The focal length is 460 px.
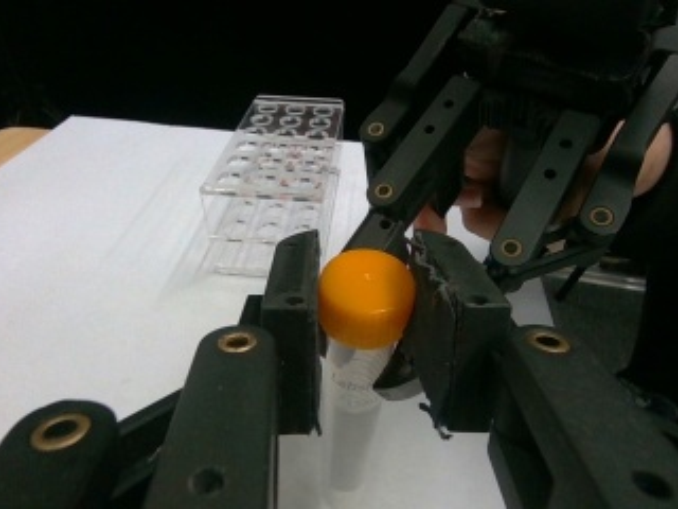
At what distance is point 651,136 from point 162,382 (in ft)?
0.824

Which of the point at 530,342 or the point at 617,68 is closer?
the point at 530,342

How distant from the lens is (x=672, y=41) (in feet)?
0.412

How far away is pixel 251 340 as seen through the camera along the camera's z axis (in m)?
0.069

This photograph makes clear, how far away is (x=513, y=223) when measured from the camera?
0.118 metres

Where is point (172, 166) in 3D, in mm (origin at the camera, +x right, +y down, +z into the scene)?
(-165, -87, 450)

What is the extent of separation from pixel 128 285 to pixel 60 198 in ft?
0.476

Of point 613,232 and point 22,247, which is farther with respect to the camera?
point 22,247

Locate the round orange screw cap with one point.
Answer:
(367, 297)

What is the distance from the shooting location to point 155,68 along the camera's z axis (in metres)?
1.040

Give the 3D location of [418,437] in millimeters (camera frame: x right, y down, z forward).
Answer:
(41, 96, 242)

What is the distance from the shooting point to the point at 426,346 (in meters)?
0.090

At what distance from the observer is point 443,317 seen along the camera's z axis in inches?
3.11

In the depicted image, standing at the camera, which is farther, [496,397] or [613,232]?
[613,232]

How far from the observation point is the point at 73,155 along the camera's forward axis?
0.458 meters

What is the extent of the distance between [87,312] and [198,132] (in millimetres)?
274

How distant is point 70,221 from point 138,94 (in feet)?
2.822

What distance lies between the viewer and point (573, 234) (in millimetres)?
118
